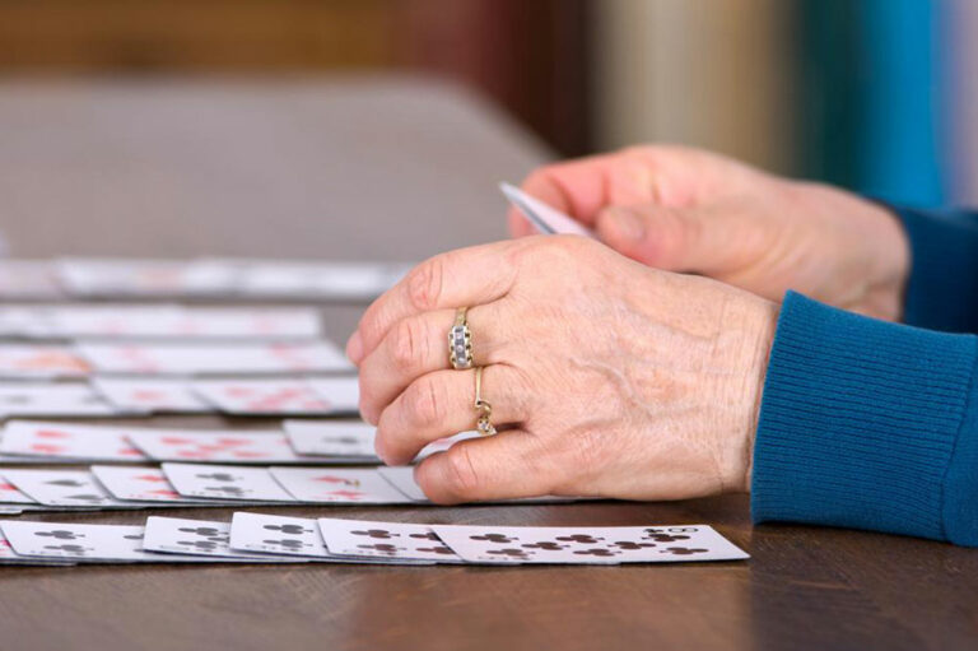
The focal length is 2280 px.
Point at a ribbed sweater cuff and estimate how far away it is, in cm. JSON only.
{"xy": [861, 422], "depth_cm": 69.9}
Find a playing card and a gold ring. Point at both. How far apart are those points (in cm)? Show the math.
Playing card: pixel (587, 543), depth ~ 67.3 cm
Gold ring: pixel (481, 408), depth ~ 70.9 cm
Offset across the image ~ 5.0 cm
Depth offset = 70.9 - 67.3 = 3.6 cm
Total distance = sqrt(offset across the image**2 + depth offset**2) = sqrt(5.0**2 + 3.6**2) = 6.2 cm
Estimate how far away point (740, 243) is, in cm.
90.5
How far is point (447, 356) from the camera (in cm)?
71.5
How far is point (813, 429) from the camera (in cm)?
69.9
